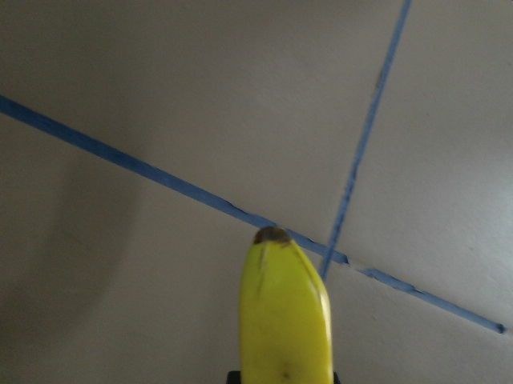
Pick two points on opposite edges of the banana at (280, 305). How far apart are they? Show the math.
Real size: about 3.7 cm
Opposite edges: (240, 307), (329, 304)
Apparent size = sqrt((329 - 240)^2 + (307 - 304)^2) = 89 px
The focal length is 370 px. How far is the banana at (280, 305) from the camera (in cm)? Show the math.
Depth = focal length * real size / apparent size = 370 * 3.7 / 89 = 15.4 cm
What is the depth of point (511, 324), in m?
0.539
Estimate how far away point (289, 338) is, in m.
0.147
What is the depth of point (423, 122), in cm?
43.4
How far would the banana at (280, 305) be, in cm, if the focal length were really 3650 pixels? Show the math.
Depth = focal length * real size / apparent size = 3650 * 3.7 / 89 = 151.7 cm
